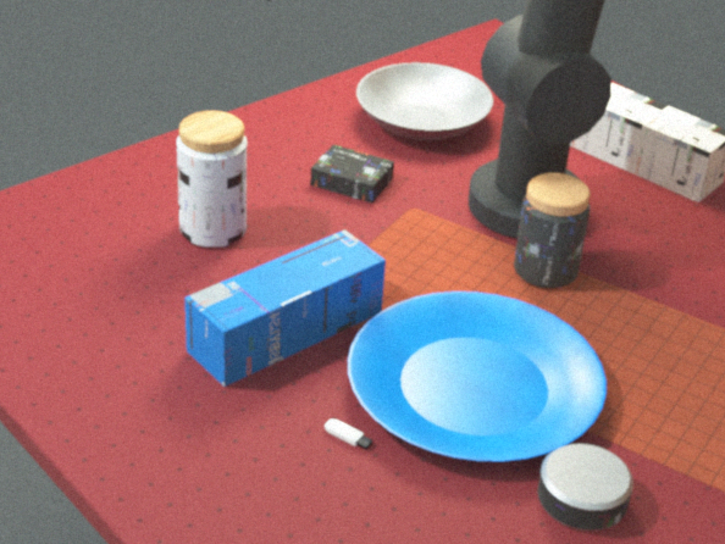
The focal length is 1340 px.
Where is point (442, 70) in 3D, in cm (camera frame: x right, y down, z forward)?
(11.0, -27.9, 185.3)

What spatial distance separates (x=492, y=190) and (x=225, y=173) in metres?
0.34

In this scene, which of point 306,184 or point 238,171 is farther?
point 306,184

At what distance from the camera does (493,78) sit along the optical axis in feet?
5.08

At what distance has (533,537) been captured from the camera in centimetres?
121.8

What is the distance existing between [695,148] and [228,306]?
65.3 centimetres

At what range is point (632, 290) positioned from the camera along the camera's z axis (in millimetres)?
1529

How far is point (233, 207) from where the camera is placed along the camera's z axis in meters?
1.52

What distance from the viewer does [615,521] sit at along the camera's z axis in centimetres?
122.8

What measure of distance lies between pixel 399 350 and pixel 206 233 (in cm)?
28.2

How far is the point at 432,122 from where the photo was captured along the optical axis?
5.923ft

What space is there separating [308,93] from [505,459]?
763mm

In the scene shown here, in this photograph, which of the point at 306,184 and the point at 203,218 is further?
the point at 306,184

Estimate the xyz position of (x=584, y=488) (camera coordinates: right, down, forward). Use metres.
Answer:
(0.202, 0.198, 1.222)

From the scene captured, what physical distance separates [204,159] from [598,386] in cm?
49.3

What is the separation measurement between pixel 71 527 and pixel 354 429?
937 mm

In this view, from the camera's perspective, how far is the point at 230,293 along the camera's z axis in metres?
1.37

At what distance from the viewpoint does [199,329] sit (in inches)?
53.43

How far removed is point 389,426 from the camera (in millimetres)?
1292

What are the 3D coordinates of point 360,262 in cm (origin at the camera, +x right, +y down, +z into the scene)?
(-0.2, -1.0, 142.1)
